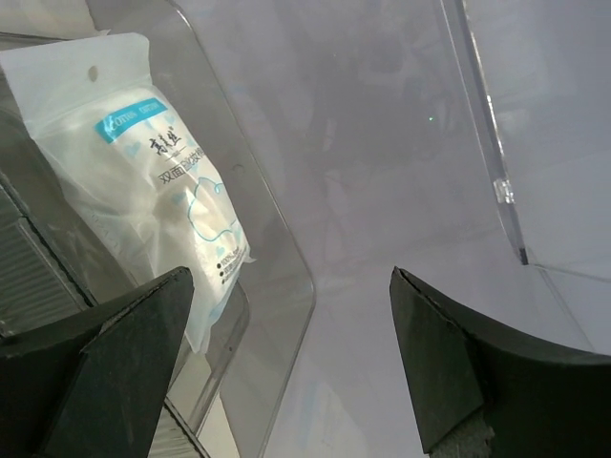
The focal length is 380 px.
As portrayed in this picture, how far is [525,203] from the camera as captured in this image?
245mm

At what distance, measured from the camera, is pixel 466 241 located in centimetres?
26.6

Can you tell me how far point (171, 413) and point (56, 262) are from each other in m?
0.074

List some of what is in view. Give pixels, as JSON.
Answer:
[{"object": "clear acrylic box", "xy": [286, 286]}]

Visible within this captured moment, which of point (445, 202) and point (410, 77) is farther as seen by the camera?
point (445, 202)

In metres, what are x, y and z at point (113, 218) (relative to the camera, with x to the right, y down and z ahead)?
(-0.101, -0.009, 0.194)

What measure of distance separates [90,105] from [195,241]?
0.274ft

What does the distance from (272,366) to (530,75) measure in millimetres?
239

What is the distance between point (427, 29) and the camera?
0.213m

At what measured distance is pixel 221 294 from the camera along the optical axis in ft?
0.729

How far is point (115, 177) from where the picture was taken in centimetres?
18.4

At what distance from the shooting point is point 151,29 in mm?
233

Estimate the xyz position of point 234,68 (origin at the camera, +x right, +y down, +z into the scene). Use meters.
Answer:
(-0.049, -0.114, 0.254)

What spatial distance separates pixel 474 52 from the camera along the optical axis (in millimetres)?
209

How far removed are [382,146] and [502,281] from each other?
135mm

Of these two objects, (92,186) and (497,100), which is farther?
(497,100)

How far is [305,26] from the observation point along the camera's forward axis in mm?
226

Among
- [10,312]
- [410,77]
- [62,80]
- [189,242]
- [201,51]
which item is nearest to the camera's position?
[10,312]
